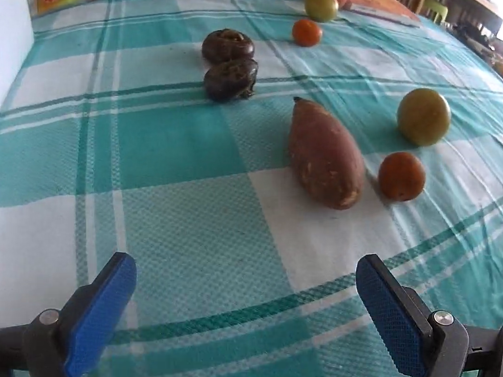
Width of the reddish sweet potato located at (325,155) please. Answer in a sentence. The true width of the reddish sweet potato located at (325,155) is 3.8cm.
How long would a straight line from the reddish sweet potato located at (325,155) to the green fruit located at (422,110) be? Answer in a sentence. Going straight from the reddish sweet potato located at (325,155) to the green fruit located at (422,110) covers 11.9cm.
